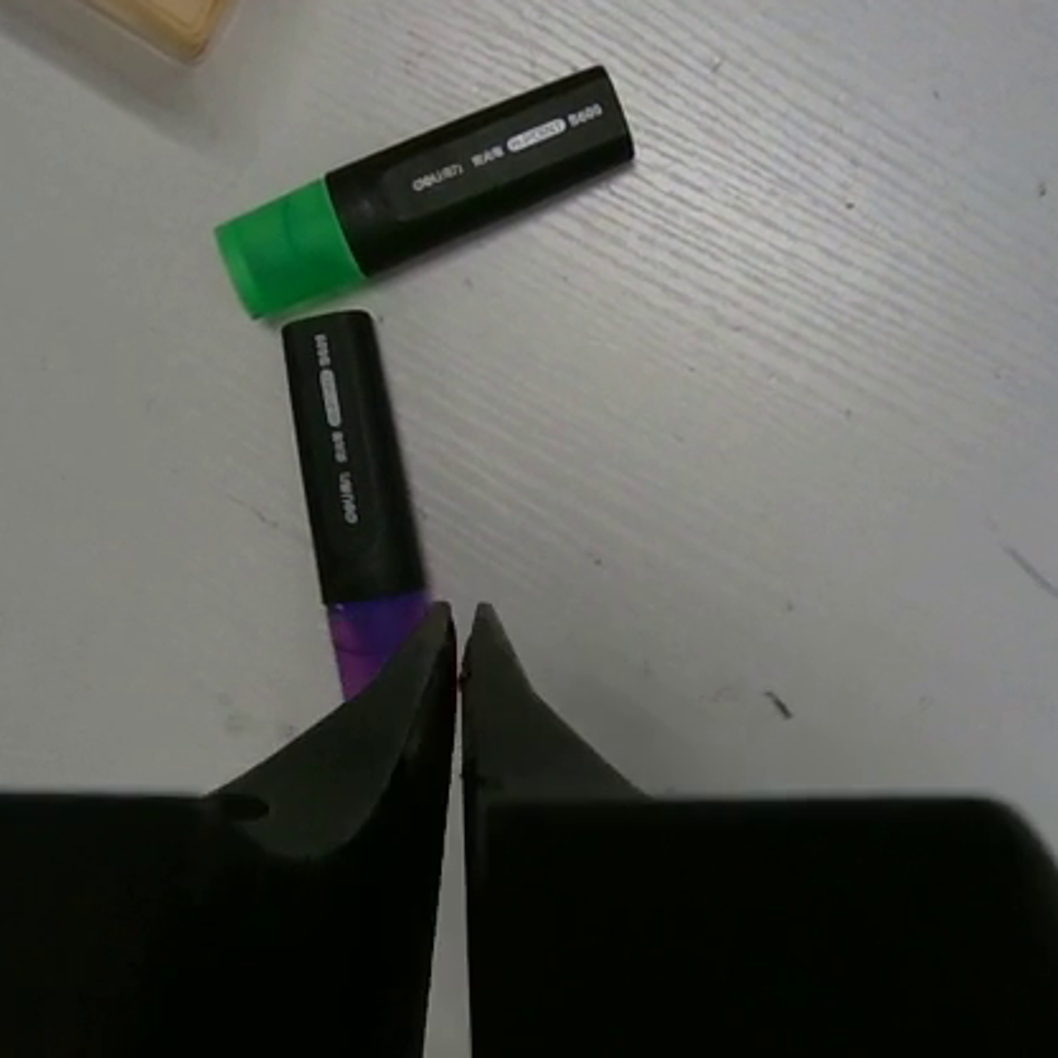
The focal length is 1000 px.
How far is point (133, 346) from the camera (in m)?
0.270
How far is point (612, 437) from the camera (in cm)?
25.2
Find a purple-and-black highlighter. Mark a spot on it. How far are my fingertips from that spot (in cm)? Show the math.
Where the fingertips would meet: pixel (460, 626), depth ≈ 14.9 cm
Purple-and-black highlighter: pixel (359, 501), depth ≈ 25.0 cm
Ahead = object depth - fingertip depth = 25.0 - 14.9 = 10.1 cm
Right of the fingertips ≈ -3.0 cm
Down from the fingertips ≈ -2.0 cm
Total distance = √(ahead² + right² + down²) = √(10.1² + (-3.0)² + (-2.0)²) = 10.7 cm
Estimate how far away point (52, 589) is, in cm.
28.2
